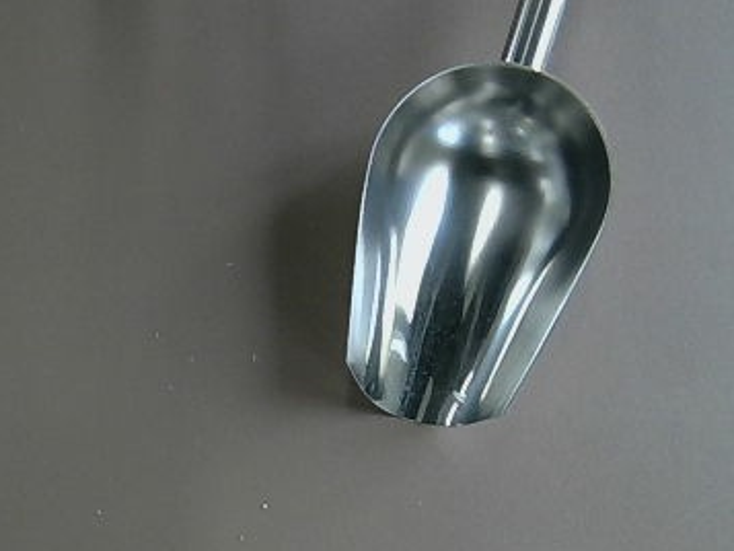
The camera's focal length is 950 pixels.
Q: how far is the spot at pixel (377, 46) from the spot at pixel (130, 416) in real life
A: roughly 199 millimeters
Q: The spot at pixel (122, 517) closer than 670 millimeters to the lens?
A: yes
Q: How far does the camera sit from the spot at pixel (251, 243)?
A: roughly 417 millimeters
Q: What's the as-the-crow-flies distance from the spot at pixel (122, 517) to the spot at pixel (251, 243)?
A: roughly 130 millimeters
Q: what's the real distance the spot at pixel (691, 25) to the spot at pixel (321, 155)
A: roughly 177 millimeters
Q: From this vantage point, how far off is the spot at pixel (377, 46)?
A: roughly 440 millimeters
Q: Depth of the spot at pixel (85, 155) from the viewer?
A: roughly 422 millimeters
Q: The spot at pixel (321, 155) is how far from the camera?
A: roughly 428 millimeters
